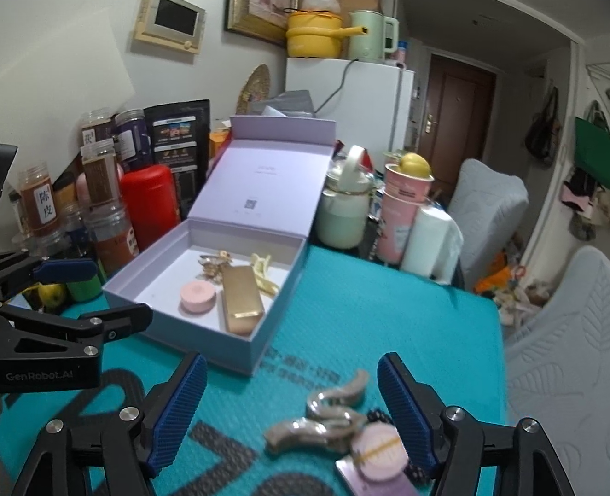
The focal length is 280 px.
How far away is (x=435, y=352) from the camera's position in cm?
32.8

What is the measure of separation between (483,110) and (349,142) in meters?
3.13

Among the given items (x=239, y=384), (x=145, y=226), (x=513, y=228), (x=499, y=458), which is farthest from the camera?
(x=513, y=228)

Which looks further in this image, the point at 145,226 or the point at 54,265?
the point at 145,226

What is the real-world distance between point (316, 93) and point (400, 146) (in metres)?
0.39

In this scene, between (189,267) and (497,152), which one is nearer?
(189,267)

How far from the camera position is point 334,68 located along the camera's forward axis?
944 millimetres

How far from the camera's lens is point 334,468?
0.20 meters

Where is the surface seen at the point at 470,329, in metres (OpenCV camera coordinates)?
(0.250, 0.115, 0.360)

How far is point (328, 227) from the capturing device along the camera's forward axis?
0.52m

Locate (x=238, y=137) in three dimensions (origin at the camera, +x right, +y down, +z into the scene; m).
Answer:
(-0.142, -0.245, 0.576)

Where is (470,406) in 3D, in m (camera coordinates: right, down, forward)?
(0.199, 0.179, 0.254)

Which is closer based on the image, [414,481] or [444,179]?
[414,481]

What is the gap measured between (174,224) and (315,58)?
2.947 ft

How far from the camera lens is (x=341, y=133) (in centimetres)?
107.1

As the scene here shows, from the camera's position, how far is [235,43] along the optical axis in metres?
0.78

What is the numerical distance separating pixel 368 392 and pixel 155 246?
0.37m

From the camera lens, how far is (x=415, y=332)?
35.9 centimetres

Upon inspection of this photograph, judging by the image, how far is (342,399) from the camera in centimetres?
23.8

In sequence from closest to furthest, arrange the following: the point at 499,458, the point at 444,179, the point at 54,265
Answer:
the point at 499,458, the point at 54,265, the point at 444,179

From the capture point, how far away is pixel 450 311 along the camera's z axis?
0.39m

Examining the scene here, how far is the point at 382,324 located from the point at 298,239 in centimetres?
18.1

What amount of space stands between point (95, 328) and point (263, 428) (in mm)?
194
